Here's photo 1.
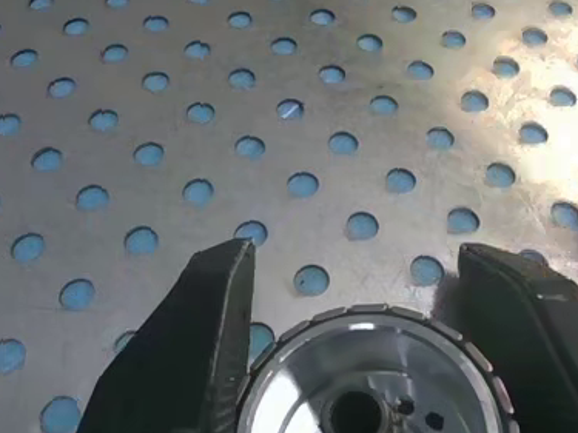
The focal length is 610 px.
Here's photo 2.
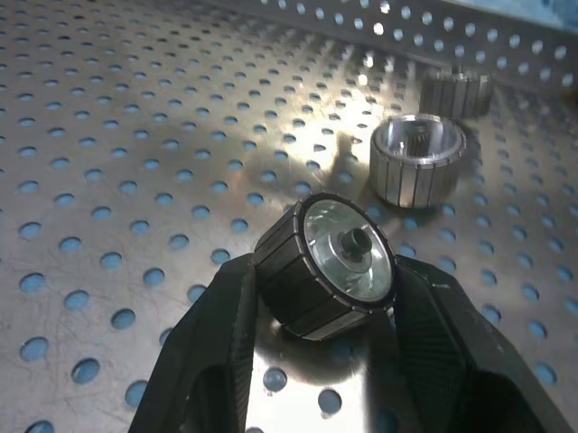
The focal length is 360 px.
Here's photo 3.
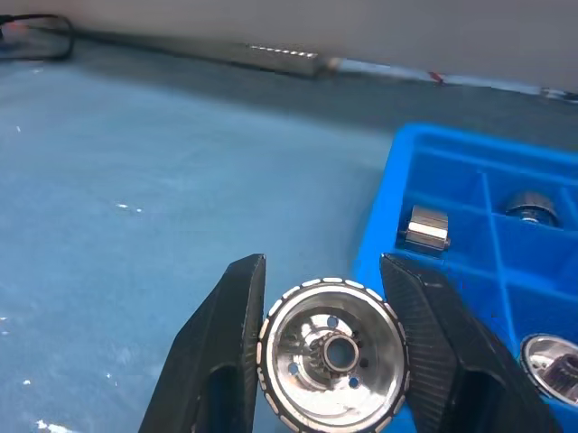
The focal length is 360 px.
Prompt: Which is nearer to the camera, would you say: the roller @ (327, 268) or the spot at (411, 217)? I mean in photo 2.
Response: the roller @ (327, 268)

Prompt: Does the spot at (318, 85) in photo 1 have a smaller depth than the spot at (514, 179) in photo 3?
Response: yes

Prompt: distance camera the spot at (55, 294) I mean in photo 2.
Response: 4.2 inches

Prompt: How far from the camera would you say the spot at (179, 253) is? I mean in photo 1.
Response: 5.0 inches

